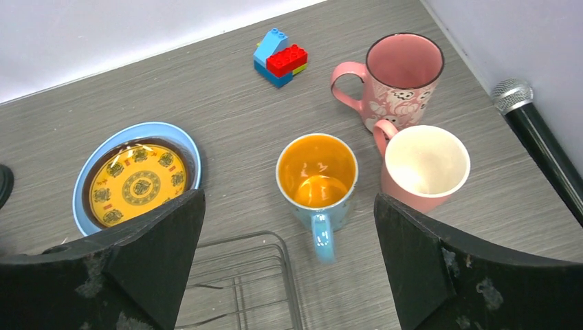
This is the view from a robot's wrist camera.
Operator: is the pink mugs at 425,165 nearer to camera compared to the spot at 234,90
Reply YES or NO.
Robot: YES.
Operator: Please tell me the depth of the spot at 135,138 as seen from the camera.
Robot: Approx. 0.463 metres.
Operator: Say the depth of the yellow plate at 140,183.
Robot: Approx. 0.441 metres.
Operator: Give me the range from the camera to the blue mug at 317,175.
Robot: Approx. 0.394 metres.
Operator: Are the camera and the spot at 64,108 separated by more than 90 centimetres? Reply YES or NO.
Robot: NO.
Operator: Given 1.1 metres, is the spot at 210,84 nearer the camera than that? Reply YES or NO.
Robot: YES.
